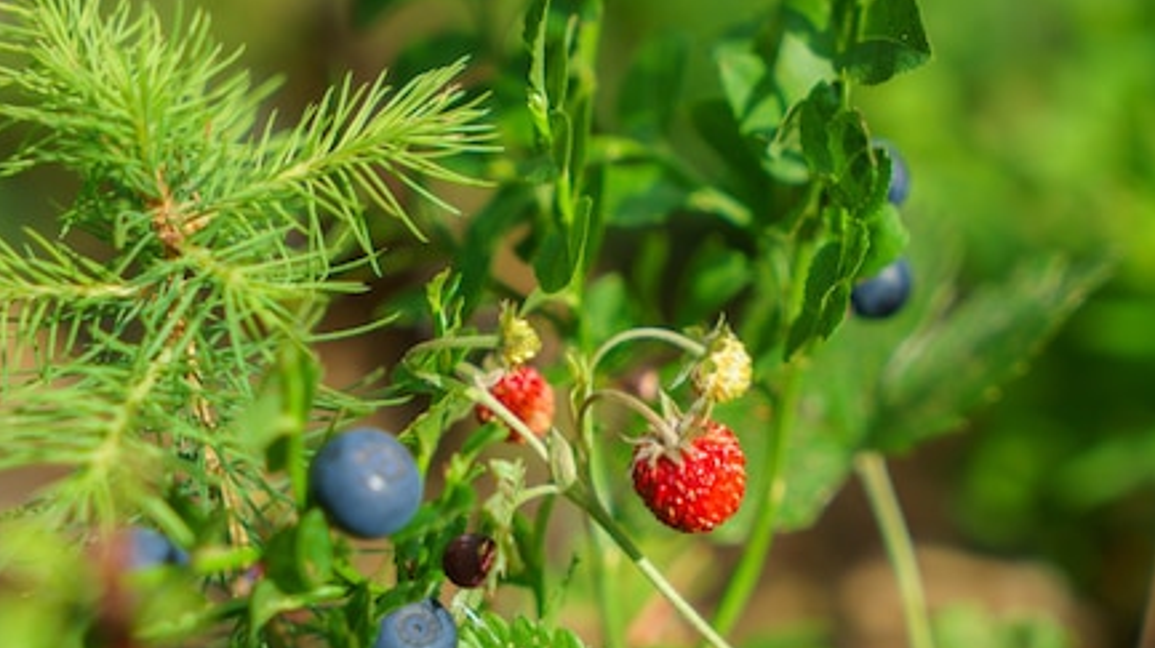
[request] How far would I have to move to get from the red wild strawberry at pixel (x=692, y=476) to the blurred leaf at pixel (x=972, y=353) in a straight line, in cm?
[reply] 8 cm.
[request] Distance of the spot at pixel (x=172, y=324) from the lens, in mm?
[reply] 241 mm.
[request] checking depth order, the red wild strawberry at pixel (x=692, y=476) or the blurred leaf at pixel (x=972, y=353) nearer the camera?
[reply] The red wild strawberry.
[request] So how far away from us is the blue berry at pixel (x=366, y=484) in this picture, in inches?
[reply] 9 in.
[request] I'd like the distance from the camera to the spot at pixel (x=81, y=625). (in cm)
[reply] 22 cm.
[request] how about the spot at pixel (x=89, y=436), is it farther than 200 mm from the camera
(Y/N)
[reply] Y.
